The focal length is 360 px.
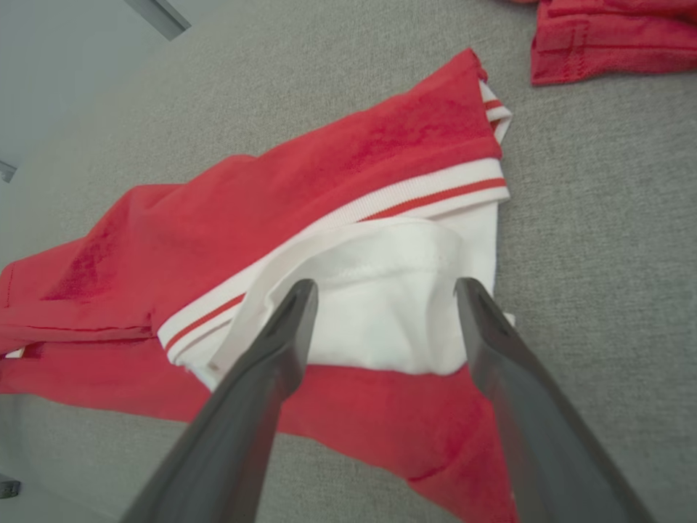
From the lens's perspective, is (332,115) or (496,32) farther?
(332,115)

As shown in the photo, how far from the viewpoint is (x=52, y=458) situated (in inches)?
11.99

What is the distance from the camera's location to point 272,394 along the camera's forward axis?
0.077 meters

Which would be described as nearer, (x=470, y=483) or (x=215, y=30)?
(x=470, y=483)

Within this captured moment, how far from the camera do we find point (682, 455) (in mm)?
94

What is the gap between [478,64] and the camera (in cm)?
13.4

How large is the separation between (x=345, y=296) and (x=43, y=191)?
1.620ft

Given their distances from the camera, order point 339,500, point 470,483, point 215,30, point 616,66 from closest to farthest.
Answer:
point 470,483 < point 616,66 < point 339,500 < point 215,30

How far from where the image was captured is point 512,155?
13.6 centimetres

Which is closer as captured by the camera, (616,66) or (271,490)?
(616,66)

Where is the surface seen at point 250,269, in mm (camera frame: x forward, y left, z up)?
(154, 41, -3)

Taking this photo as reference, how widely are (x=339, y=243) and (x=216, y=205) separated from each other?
0.074 metres

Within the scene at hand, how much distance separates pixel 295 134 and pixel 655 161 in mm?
164

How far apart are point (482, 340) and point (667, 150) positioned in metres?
0.097

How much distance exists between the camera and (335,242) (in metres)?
0.130

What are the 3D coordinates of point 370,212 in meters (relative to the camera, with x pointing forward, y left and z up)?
(0.132, -0.008, 0.018)

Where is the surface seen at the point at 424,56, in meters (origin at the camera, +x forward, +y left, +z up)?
(0.169, -0.037, 0.099)

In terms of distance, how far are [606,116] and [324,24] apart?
0.572 feet

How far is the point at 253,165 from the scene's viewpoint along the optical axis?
6.48 inches

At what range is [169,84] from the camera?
32.7cm

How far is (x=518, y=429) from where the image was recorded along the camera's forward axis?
0.066m

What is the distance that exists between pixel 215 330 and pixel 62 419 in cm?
24.2

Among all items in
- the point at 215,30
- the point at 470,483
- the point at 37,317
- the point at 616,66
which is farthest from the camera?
the point at 215,30
